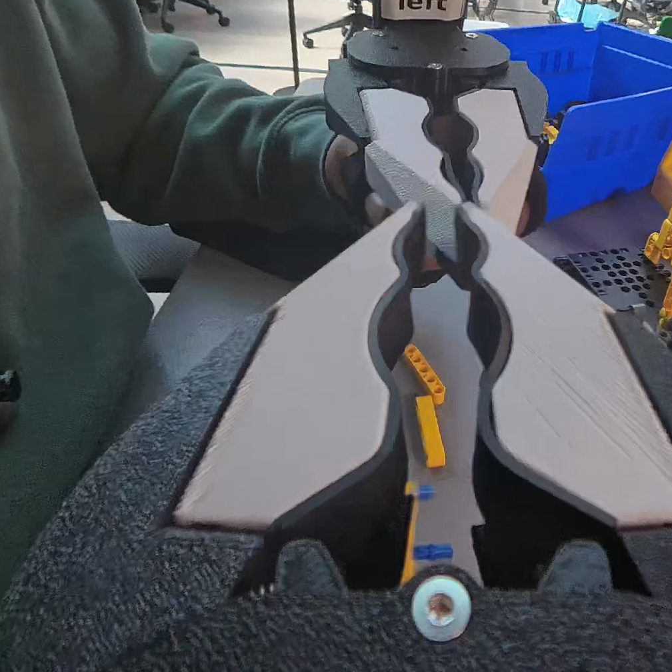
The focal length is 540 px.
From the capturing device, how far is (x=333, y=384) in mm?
85

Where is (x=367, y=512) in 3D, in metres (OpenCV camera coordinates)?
(0.006, 0.022, 0.075)

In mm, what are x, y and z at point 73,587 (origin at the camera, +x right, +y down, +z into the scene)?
(-26, 25, 68)

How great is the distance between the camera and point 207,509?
7.2 centimetres

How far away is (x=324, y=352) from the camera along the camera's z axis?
0.090 meters

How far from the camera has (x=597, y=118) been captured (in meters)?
0.340

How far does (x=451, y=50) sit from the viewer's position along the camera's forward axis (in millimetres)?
215

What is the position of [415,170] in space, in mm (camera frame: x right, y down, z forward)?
(27, -54, 163)

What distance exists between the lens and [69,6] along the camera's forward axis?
0.339 metres

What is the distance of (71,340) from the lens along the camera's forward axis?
0.910 feet

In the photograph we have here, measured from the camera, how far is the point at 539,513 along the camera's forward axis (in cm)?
6.9

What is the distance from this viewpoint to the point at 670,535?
0.194ft
